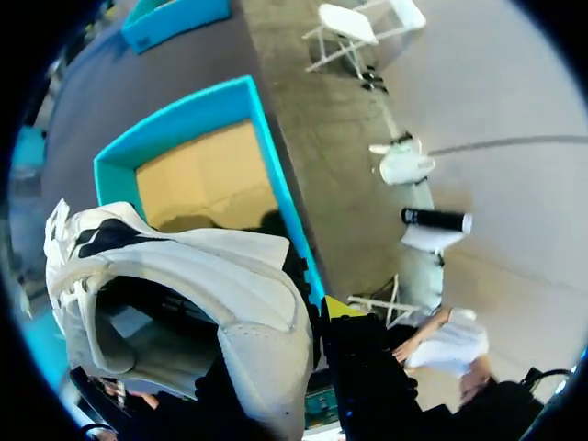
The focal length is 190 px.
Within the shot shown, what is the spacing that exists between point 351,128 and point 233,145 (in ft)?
3.597

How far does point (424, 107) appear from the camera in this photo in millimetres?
914

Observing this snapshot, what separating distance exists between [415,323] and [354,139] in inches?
48.62

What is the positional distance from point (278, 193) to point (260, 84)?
0.272m

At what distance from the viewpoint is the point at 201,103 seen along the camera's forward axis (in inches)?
8.37

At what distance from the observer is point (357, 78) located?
3.748 ft

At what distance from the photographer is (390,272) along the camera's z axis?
1.404m

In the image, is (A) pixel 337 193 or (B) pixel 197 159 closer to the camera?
(B) pixel 197 159

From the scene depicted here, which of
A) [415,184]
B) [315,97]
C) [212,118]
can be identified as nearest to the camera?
[212,118]

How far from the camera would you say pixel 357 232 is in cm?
128.6

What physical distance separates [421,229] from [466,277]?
2.196 ft

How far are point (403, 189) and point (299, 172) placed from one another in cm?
81.0

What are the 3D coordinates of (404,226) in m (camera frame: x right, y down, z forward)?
(0.763, 0.005, 1.382)

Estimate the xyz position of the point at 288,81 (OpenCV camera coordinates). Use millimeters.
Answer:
(-131, -985, 1046)

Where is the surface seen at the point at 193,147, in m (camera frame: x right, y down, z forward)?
(-0.228, -0.157, 0.316)

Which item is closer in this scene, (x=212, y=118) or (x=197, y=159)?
(x=212, y=118)

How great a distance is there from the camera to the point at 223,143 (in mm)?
330

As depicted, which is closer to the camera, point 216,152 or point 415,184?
point 216,152

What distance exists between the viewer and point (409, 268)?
1.454 m

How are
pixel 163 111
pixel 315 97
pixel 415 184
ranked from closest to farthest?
pixel 163 111 → pixel 315 97 → pixel 415 184

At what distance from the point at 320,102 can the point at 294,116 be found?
218 mm

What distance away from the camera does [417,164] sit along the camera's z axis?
3.470 feet

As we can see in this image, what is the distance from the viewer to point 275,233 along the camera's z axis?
0.376 metres
